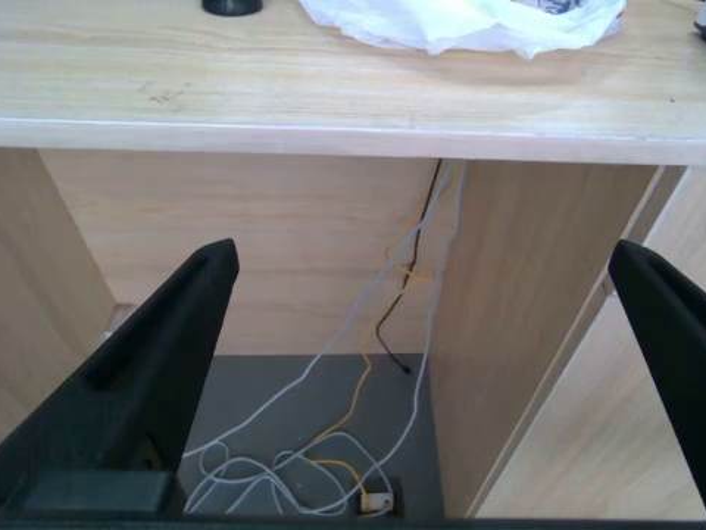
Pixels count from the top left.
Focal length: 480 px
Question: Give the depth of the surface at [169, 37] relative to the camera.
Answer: Estimated at 39.2 centimeters.

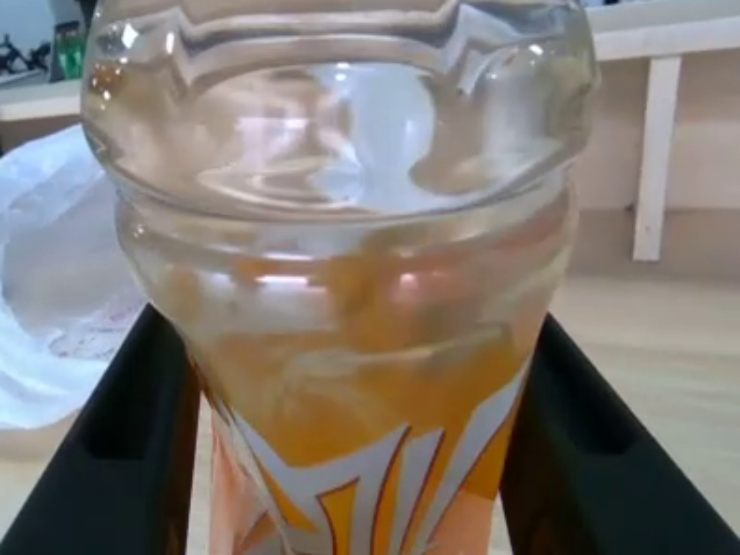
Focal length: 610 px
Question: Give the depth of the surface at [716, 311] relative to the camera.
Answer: Estimated at 45.2 centimeters.

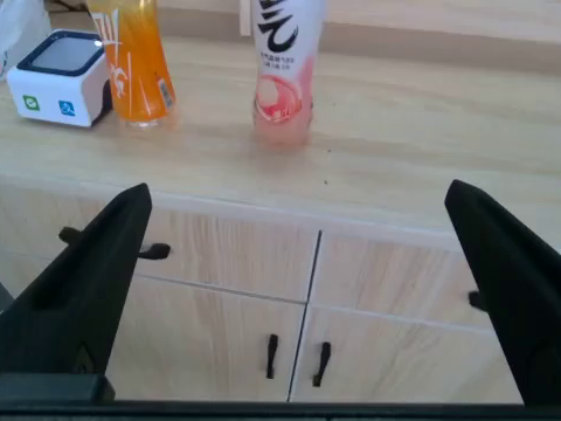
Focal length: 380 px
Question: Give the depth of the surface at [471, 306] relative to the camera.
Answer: Estimated at 45.0 centimeters.

